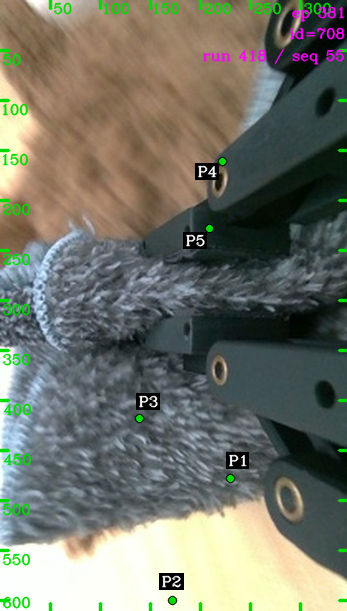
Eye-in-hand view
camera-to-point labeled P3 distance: 110 mm.
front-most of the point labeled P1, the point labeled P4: The point labeled P4.
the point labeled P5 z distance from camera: 84 mm.
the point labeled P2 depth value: 204 mm.
